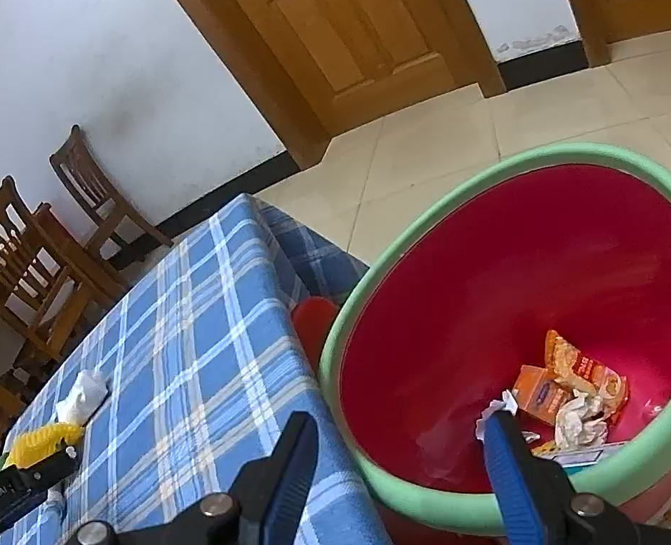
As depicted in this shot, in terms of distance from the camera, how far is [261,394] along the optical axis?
23.8 cm

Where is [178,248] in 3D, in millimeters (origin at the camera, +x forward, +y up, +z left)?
(502, 30, 188)

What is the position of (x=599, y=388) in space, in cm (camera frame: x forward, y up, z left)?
(33.7, -10.4, -23.9)

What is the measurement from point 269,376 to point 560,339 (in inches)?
10.96

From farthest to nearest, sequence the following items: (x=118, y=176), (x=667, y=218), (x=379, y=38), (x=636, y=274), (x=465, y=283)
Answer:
1. (x=118, y=176)
2. (x=379, y=38)
3. (x=465, y=283)
4. (x=636, y=274)
5. (x=667, y=218)

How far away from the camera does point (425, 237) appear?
32.4 centimetres

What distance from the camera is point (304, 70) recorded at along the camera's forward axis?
1872 millimetres

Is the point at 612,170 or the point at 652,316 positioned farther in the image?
the point at 652,316

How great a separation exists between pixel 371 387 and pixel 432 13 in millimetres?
1731

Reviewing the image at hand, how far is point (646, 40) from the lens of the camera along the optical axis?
1.291 metres

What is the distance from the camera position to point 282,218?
0.536m

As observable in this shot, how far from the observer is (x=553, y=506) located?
68mm

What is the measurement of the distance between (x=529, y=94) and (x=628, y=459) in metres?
1.611

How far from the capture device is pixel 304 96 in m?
1.968

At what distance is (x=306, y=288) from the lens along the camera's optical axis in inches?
20.43

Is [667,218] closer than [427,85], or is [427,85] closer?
[667,218]

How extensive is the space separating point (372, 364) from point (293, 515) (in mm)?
221

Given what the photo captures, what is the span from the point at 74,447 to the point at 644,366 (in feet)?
1.785

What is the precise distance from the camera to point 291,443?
100 mm

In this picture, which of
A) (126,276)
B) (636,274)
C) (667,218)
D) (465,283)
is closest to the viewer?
(667,218)

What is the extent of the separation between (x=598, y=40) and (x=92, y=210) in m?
2.706

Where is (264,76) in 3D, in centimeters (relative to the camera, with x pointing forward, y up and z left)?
(177.3, 85.6, 32.9)
